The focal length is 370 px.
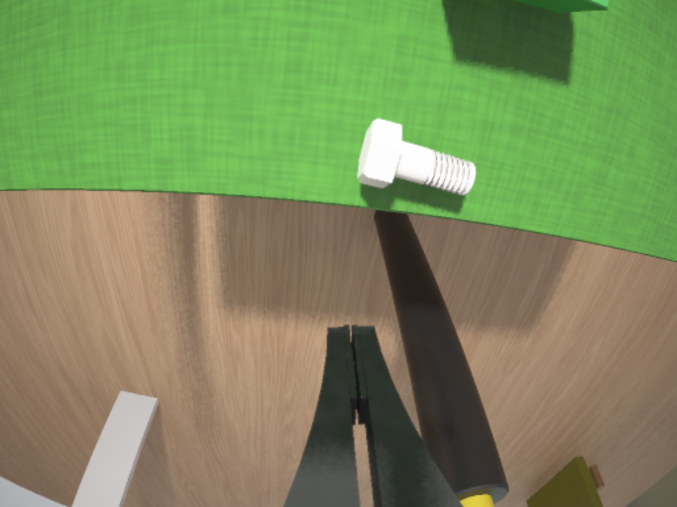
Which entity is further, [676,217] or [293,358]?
[293,358]

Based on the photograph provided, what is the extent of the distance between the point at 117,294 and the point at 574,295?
1.630 m

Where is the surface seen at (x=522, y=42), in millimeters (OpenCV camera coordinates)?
(83, -96, 132)

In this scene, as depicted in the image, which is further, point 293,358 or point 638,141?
point 293,358

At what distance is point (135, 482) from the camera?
193.4cm

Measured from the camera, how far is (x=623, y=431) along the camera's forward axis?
1.760 meters

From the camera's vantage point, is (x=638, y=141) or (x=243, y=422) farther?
(x=243, y=422)

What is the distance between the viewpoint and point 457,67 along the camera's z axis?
0.140 meters

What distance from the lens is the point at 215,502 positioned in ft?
6.591

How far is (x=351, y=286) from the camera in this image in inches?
43.11

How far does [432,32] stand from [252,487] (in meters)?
2.343

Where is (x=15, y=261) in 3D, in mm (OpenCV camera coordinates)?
(-1246, 9, 1018)

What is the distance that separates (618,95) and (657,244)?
0.115 metres

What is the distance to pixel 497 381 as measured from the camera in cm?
135.1

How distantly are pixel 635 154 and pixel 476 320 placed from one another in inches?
43.44

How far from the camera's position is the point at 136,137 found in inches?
5.96

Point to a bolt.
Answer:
[410, 162]

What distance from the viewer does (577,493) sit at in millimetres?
1699
